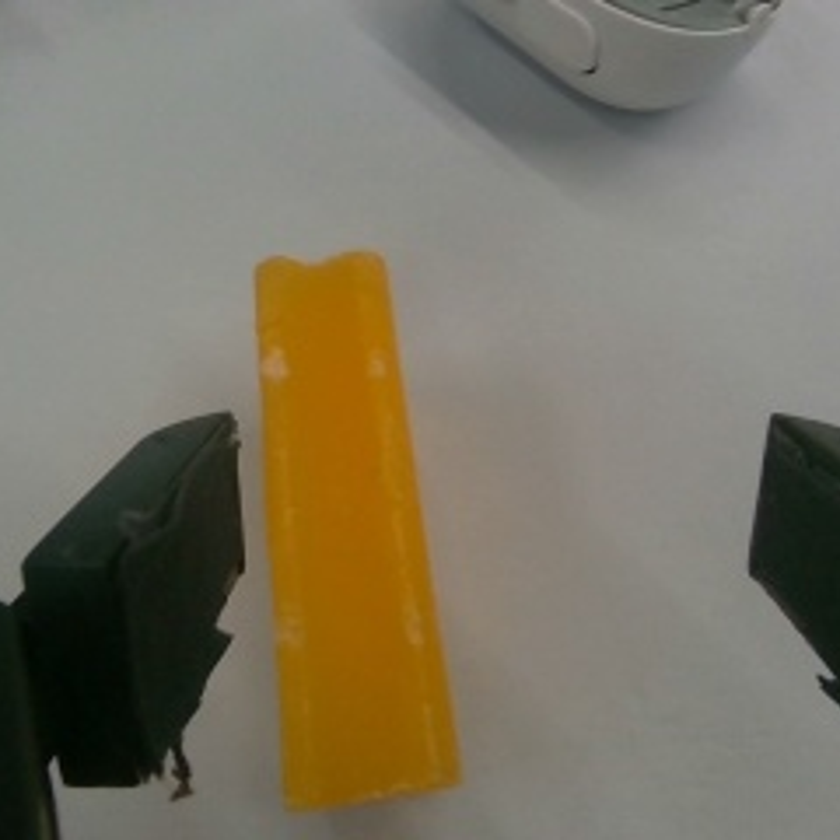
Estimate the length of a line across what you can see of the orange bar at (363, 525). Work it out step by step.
Actual size ≈ 2.9 cm
Edge pixels: (266, 536), (422, 519)
Size in the image = √((422 − 266)² + (536 − 519)²) = 157 px
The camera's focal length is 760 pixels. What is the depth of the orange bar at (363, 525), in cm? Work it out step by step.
Depth = focal length × actual size / size in the image = 760 × 2.9 / 157 = 14.0 cm
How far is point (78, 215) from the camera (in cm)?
25.0
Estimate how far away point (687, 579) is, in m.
0.20
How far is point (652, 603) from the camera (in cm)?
19.9
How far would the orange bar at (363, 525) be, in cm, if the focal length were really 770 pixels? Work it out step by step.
Depth = focal length × actual size / size in the image = 770 × 2.9 / 157 = 14.2 cm
